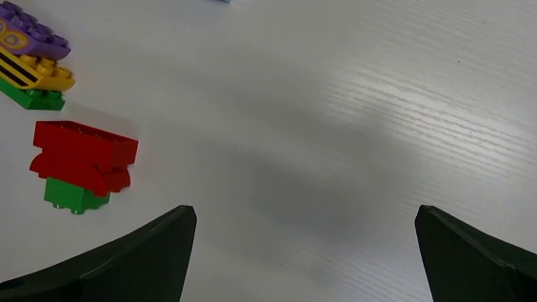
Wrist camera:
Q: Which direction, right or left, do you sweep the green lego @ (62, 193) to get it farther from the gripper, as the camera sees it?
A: left
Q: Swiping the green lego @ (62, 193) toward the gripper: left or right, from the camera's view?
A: right
